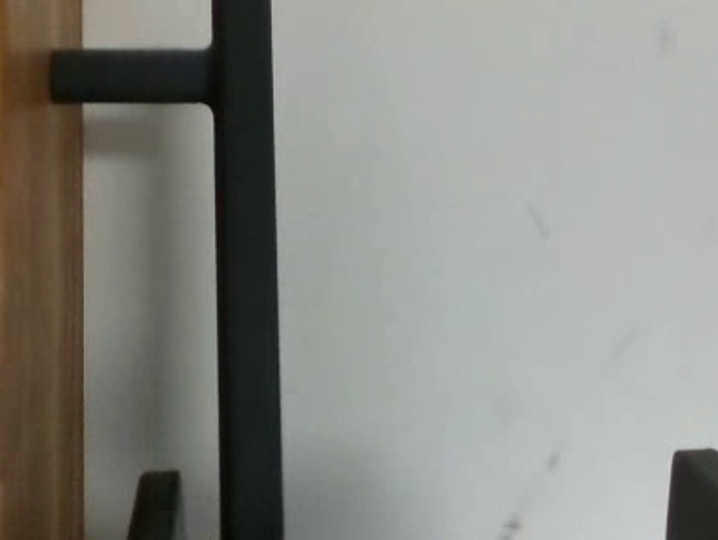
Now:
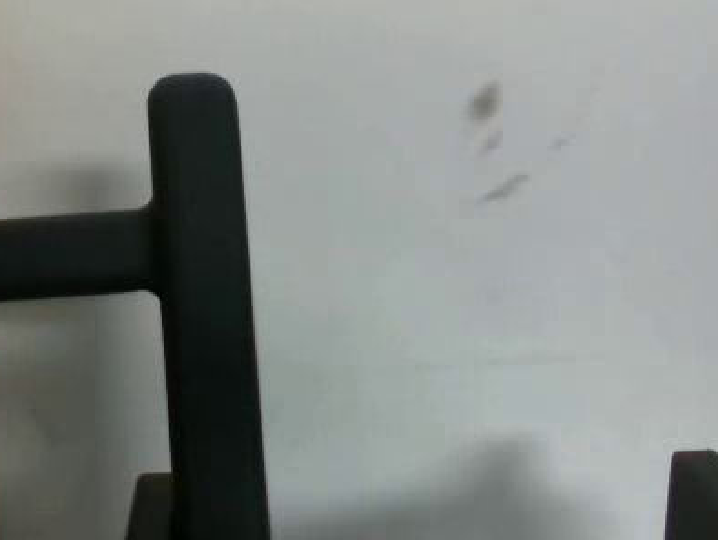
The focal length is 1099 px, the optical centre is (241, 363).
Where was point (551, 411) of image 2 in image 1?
out of view
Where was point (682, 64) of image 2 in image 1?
out of view
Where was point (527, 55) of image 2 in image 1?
out of view
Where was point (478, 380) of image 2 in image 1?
out of view
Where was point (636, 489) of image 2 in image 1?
out of view
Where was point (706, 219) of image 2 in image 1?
out of view
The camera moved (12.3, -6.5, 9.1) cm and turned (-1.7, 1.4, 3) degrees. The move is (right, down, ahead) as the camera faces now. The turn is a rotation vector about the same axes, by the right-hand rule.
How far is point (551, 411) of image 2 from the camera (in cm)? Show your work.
Same point in image 1: out of view, so can't triangulate
Depth ≈ 22.5 cm
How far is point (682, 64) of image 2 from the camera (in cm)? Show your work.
Same point in image 1: out of view, so can't triangulate
Depth ≈ 23.4 cm
